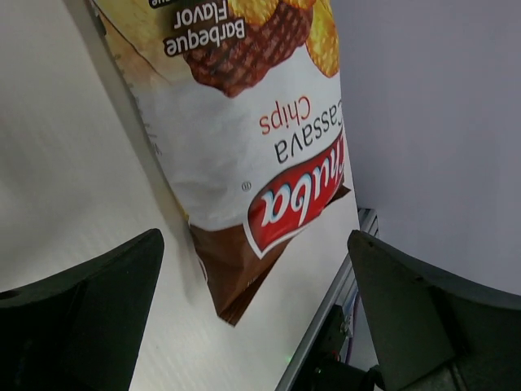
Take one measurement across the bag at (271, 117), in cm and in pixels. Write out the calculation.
Actual span ≈ 12.7 cm
Opposite edges: (160, 163), (340, 90)
Apparent span = sqrt((340 - 160)^2 + (163 - 90)^2) = 194 px
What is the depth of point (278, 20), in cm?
16.1
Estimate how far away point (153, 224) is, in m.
0.197
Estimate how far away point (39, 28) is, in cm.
14.0
